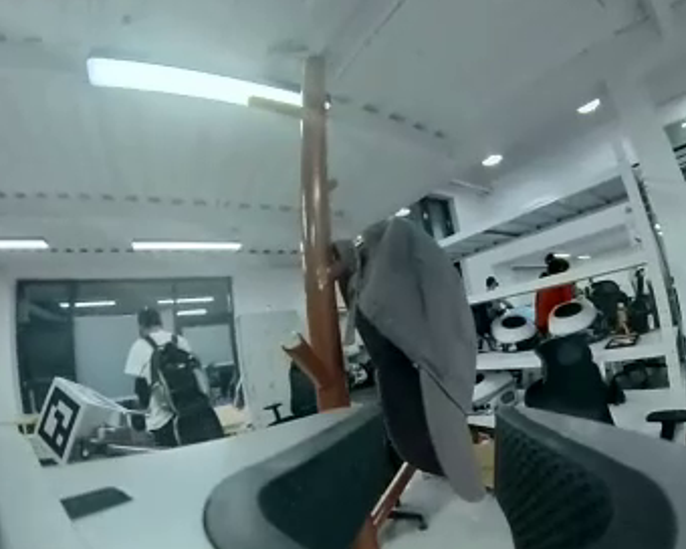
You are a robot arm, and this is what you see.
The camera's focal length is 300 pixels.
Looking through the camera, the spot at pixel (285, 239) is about 483 cm away.
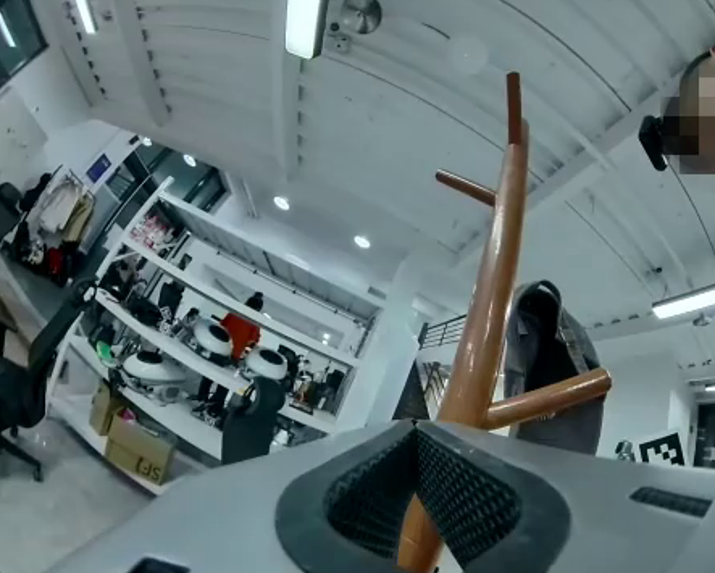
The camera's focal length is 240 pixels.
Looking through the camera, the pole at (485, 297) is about 17 cm away.
